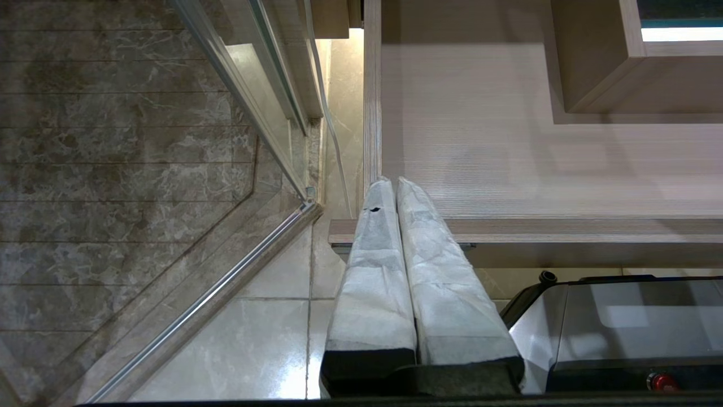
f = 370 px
(1) i need the depth for point [630, 92]
Solution: ~15.8 inches
(2) Measure the straight-line distance from point [678, 123] to point [583, 381].
Solution: ~13.2 inches
(3) Range to point [678, 123]?
Solution: ~17.7 inches
